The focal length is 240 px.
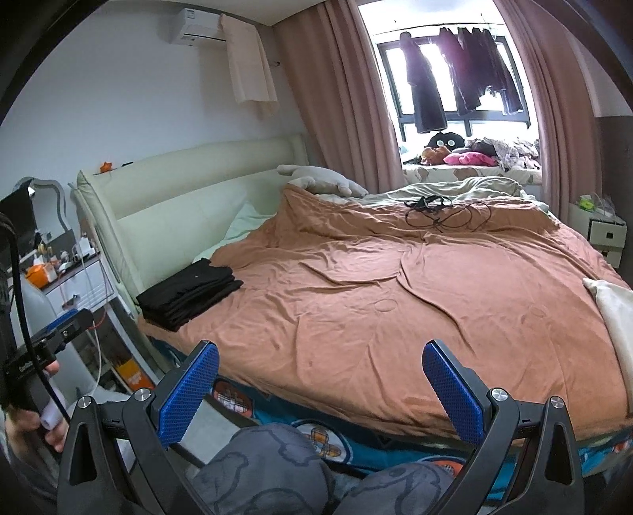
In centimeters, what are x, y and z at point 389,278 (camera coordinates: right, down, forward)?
(18.9, 1.6, 64.6)

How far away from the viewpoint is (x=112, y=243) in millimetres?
732

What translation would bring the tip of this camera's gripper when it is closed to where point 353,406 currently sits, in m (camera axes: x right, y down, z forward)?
(0.049, 0.159, 0.188)

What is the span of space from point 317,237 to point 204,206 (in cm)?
65.4

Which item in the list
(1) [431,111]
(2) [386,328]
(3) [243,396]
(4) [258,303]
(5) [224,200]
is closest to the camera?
(2) [386,328]

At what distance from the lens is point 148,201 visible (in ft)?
3.12

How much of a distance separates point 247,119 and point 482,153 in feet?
6.02

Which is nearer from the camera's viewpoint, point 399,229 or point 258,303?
point 258,303

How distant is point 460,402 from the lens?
69 millimetres

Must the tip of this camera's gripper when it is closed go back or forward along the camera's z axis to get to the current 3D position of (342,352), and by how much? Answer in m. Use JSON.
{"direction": "forward", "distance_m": 0.296}

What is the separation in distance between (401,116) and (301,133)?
3.910 feet

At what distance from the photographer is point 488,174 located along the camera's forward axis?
1330 mm

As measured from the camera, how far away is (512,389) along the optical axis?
0.24m

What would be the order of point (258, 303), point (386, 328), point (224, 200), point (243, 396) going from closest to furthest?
point (386, 328), point (243, 396), point (258, 303), point (224, 200)

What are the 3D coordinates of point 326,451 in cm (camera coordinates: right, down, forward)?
(1.5, 40.3, 44.5)

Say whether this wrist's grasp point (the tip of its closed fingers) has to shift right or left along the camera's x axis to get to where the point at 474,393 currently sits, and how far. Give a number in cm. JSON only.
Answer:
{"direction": "right", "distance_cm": 5.2}

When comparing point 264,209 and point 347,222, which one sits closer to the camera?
point 347,222

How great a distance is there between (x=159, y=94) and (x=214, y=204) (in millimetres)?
846

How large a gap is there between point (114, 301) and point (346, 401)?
0.99m

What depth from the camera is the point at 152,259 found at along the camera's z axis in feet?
3.10

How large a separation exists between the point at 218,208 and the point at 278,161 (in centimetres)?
73.2

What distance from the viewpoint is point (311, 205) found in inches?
49.04

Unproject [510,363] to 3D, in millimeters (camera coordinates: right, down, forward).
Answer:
(309, 147, 287)

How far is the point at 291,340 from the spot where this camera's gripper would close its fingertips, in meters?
0.37

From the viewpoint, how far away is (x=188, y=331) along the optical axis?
57.2 cm

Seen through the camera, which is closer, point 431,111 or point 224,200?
point 224,200

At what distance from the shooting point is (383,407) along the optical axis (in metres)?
0.30
